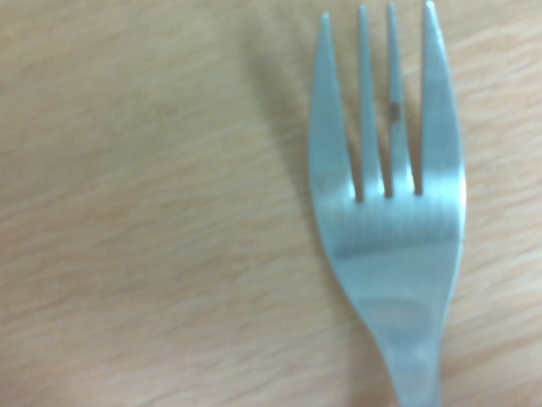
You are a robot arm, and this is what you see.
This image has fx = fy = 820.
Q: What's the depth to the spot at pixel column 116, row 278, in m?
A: 0.155 metres from the camera.
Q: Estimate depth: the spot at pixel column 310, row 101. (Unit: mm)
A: Approximately 154 millimetres.
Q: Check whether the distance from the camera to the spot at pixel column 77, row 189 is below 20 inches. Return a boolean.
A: True
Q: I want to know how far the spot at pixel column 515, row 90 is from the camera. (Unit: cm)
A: That's 15.4 centimetres.
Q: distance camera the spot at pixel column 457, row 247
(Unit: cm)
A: Roughly 15.1 centimetres.
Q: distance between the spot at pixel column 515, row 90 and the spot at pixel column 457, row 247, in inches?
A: The distance is about 1.2 inches.
